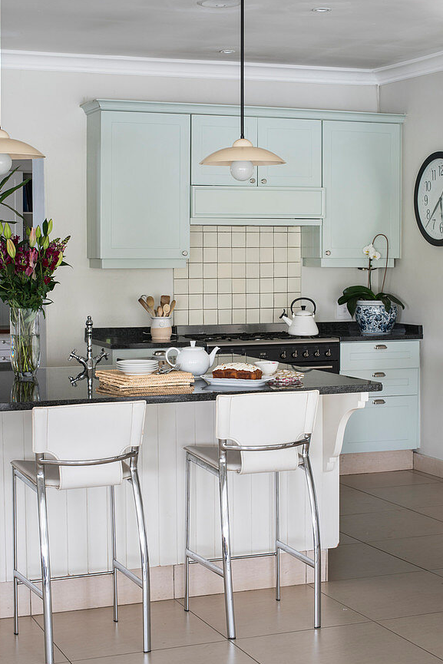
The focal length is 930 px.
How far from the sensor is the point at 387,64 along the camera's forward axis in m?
6.28

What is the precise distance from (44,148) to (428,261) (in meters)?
2.62

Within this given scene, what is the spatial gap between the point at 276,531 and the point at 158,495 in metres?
0.55

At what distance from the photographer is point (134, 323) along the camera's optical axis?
6.23 m

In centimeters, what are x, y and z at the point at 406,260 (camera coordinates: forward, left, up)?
(645, -129, 50)

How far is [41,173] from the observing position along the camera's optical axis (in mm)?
5958

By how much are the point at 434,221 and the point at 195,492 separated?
2971mm

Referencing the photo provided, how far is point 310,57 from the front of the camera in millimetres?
6020

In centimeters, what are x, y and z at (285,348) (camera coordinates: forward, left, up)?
(595, -41, -10)

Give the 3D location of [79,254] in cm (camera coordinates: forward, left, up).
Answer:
(606, 92, 50)

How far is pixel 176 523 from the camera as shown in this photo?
3928 millimetres

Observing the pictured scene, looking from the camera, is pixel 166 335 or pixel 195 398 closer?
pixel 195 398

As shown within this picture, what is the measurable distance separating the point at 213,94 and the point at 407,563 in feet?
11.1

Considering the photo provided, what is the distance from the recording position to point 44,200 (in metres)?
5.97

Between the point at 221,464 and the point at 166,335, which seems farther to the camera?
the point at 166,335

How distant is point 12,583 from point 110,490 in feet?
1.72

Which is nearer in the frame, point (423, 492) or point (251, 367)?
point (251, 367)

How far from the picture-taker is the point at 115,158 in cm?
578

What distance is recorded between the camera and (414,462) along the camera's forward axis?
253 inches

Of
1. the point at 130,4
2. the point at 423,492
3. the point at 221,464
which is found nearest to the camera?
the point at 221,464

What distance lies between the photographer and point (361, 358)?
617cm

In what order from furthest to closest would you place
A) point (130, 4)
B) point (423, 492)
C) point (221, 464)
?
point (423, 492) > point (130, 4) > point (221, 464)

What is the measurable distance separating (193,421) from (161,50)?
281 cm
